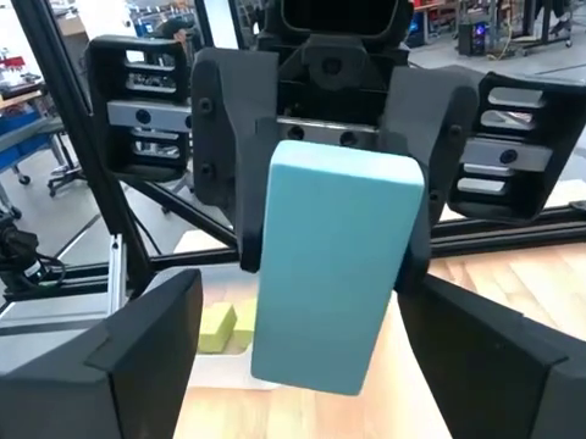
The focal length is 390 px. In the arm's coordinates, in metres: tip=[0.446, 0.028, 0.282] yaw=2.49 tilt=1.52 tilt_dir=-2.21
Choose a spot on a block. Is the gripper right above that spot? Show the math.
Block: pixel (346, 193)
Spot straight below the gripper: below the picture
Gap right in the picture ~ 0.011 m
Gap up in the picture ~ -0.022 m, ignoring height (the point only appears above the landing spot because of the viewpoint)
Picture right, in the arm's axes = (cos(yaw), sin(yaw)) = (cos(2.49), sin(2.49)) = (-0.795, 0.606)
Picture up, in the arm's axes = (-sin(yaw), cos(yaw)) = (-0.606, -0.795)
Move = gap right * picture right + gap up * picture up = 0.011 * (-0.795, 0.606) + (-0.022) * (-0.606, -0.795) = (0.005, 0.024) m
Target = tip + move = (0.446, 0.028) + (0.005, 0.024) = (0.451, 0.052) m
Distance to move = sqrt(0.005**2 + 0.024**2) = 0.025 m
Lined up (within 0.02 m)? 0.025 >= 0.02, so no
